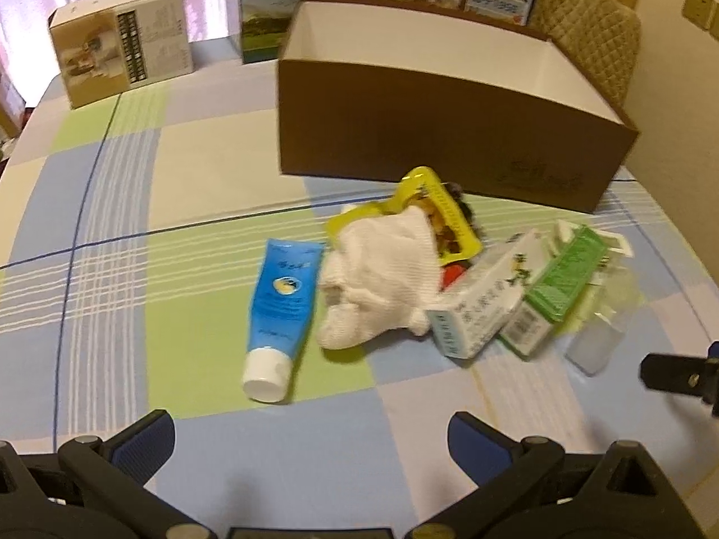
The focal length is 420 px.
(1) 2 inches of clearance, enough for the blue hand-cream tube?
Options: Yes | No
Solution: Yes
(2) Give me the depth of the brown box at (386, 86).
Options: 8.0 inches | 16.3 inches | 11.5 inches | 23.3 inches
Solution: 11.5 inches
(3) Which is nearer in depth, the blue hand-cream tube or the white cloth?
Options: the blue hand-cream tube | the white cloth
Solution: the white cloth
